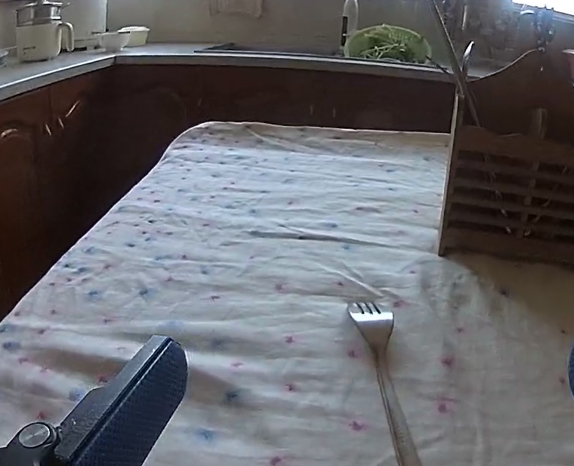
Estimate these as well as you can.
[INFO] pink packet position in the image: no pink packet in this image
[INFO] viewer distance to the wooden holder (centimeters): 35
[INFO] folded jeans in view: false
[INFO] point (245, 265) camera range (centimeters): 37
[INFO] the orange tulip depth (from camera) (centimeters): no orange tulip in this image
